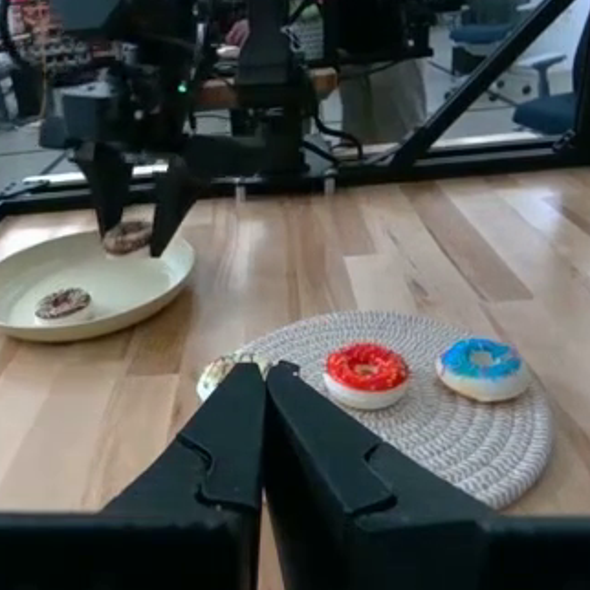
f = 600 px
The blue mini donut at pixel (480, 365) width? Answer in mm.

50

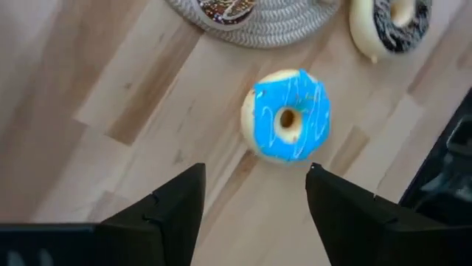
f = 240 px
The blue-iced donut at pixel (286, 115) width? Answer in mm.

84

